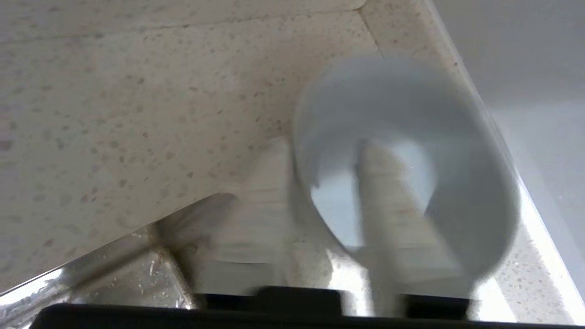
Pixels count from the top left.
Input: Of the two, point (152, 292) and point (345, 48), which one is farther back?
Output: point (152, 292)
Input: Which object lies further away from the lens, point (114, 294) or point (310, 57)?
Output: point (114, 294)
Input: Give me the direct distance from point (152, 292) to point (376, 25). In cm, please. Number only.
Output: 32.2
Input: Find the distance between point (381, 38) and the camera. In cm, please. Number only.
Output: 23.0
